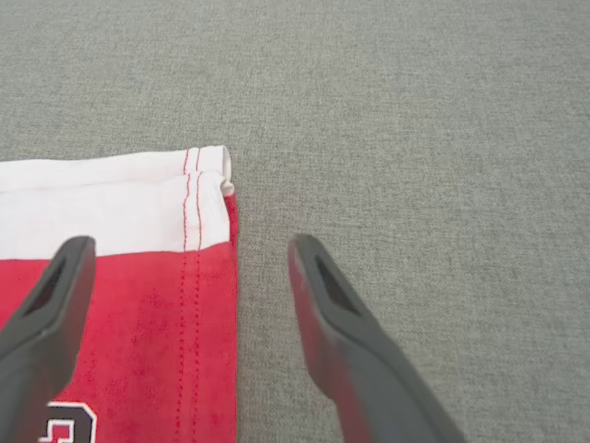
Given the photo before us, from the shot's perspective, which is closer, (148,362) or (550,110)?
(148,362)

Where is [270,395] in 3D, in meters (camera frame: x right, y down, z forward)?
(-0.008, 0.054, 0.156)

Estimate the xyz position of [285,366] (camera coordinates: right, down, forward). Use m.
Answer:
(-0.004, 0.047, 0.160)

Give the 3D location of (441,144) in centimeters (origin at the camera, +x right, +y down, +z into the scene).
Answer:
(6.0, -3.2, 21.5)

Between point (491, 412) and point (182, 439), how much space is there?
92mm

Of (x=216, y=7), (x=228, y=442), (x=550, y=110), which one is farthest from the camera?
(x=216, y=7)

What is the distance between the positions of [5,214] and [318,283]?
142 mm

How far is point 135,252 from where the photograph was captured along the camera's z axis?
0.161 metres

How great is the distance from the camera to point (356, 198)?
19.7cm

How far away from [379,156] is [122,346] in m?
0.127

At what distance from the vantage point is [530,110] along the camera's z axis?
229 mm

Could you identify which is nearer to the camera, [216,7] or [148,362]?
[148,362]

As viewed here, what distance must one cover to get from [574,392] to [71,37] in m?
0.288

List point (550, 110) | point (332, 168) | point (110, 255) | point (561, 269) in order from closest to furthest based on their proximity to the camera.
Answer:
point (110, 255), point (561, 269), point (332, 168), point (550, 110)

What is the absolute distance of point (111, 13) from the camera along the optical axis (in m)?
0.287

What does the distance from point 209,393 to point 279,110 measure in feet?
0.431

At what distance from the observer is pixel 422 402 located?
71mm

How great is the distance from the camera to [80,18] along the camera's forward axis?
282 mm

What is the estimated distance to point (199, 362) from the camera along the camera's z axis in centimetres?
14.6

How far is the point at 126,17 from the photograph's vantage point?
0.925 ft

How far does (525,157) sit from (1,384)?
20.6 centimetres

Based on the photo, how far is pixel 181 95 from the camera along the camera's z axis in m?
0.230

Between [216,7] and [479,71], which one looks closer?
[479,71]
